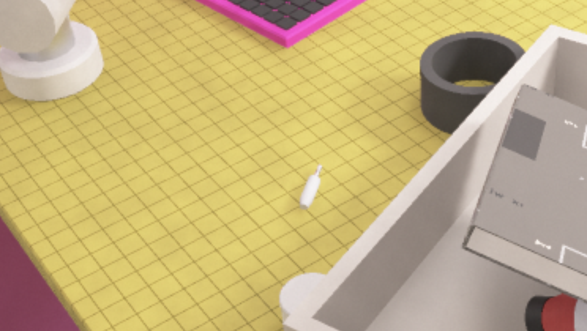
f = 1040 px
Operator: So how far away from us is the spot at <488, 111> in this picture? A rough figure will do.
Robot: 825mm
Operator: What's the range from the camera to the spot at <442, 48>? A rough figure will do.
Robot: 948mm
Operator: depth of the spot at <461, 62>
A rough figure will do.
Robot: 969mm
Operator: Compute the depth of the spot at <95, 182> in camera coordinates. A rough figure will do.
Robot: 925mm
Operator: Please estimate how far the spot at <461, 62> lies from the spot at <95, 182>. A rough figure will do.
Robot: 353mm
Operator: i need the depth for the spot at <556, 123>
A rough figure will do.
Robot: 752mm
